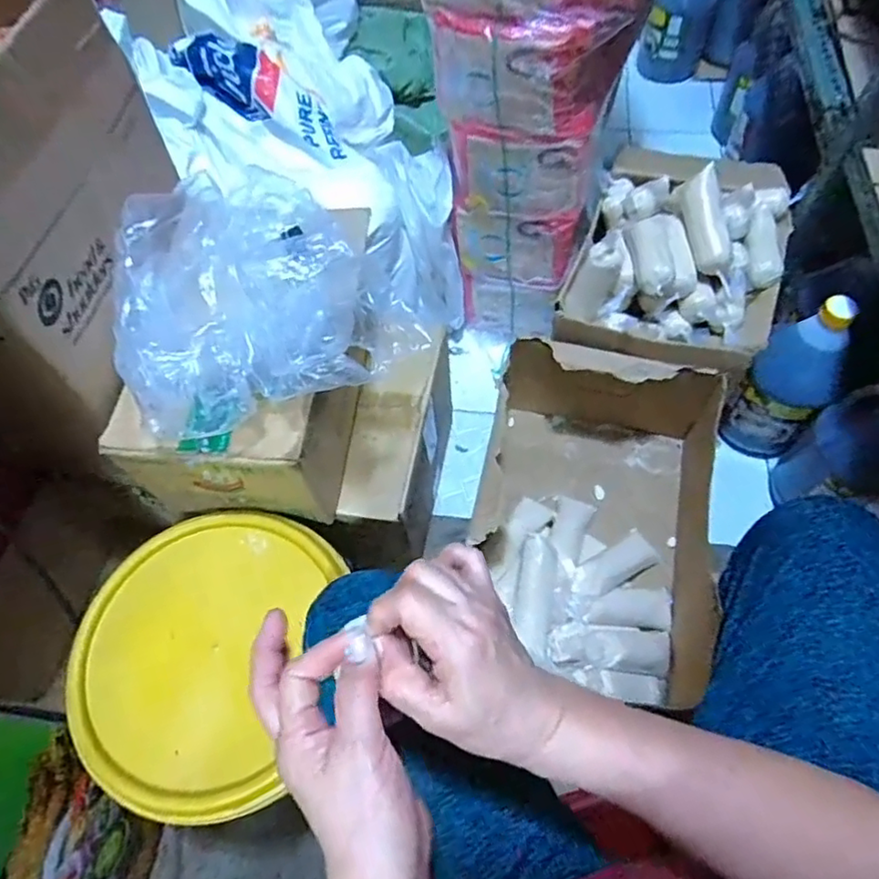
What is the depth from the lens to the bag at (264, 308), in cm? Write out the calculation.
Opposite edges: (199, 176), (199, 441)
Physical span parallel to the image plane ~ 26.1 cm
Span in the image = 441 - 176 = 265 px
Focal length ~ 600 px
Depth = focal length * physical span / span in the image = 600 * 26.1 / 265 = 59.1 cm
